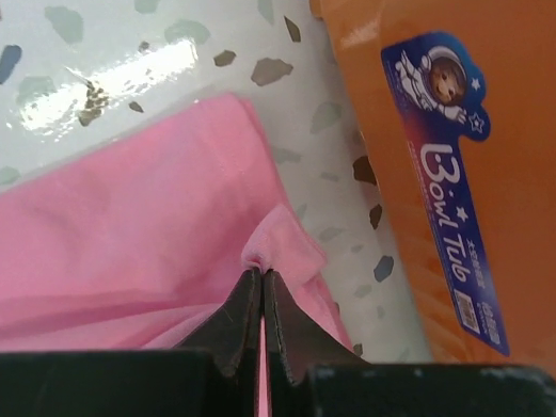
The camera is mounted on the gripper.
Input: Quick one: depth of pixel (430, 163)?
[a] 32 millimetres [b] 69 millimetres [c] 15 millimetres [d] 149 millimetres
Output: d
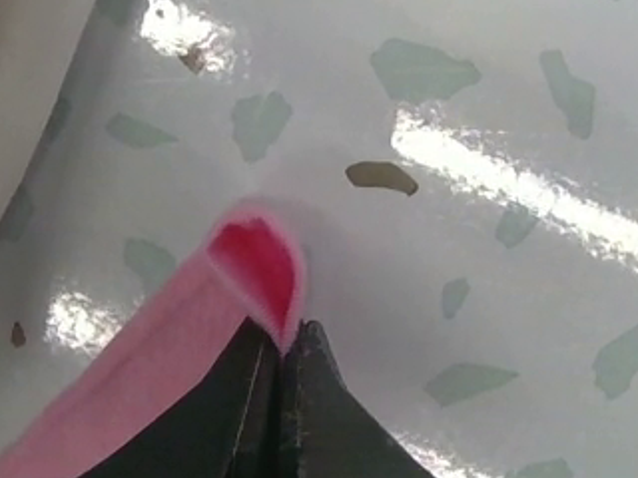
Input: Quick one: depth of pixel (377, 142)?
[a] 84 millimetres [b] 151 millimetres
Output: b
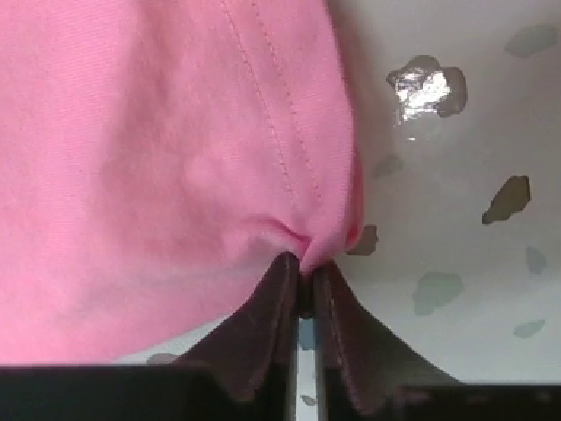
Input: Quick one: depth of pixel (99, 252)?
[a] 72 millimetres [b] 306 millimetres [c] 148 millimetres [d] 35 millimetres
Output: c
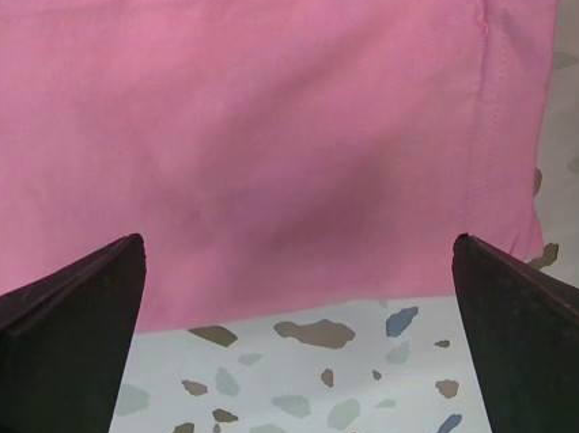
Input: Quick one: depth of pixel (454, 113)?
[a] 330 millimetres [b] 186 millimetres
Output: b
